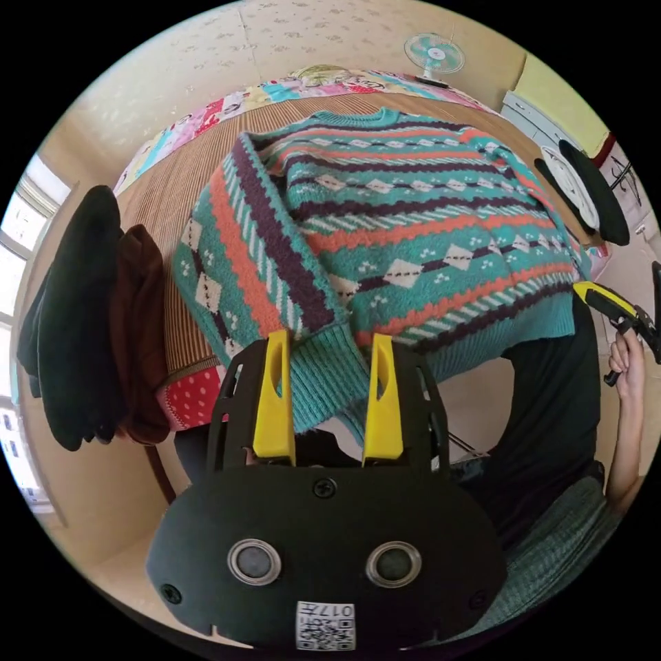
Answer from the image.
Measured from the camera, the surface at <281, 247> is 0.17 meters away.
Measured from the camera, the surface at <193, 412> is 0.23 meters away.
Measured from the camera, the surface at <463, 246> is 0.21 meters away.
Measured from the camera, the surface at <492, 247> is 0.20 meters away.
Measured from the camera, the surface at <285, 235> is 0.17 meters away.
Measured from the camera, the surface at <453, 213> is 0.22 meters away.
